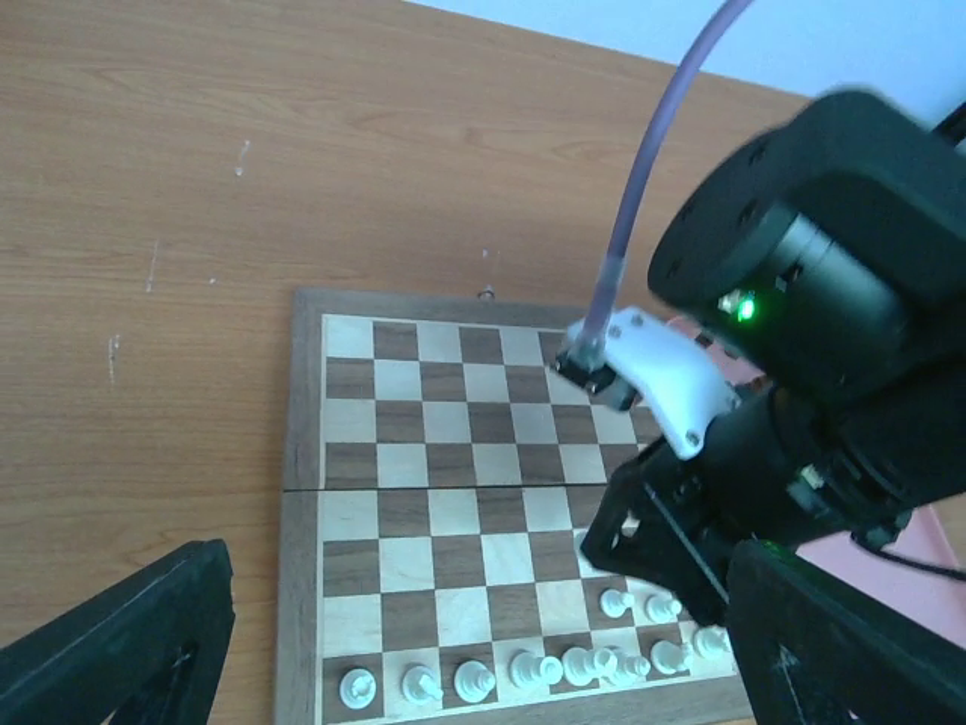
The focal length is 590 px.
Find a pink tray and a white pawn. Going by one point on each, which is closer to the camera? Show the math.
Pink tray: pixel (930, 600), depth ≈ 45.4 cm
White pawn: pixel (474, 680), depth ≈ 29.4 cm
Comparison: 29.4 < 45.4
Closer to the camera: white pawn
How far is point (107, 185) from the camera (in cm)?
42.6
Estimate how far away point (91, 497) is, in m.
0.327
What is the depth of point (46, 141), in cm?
42.8
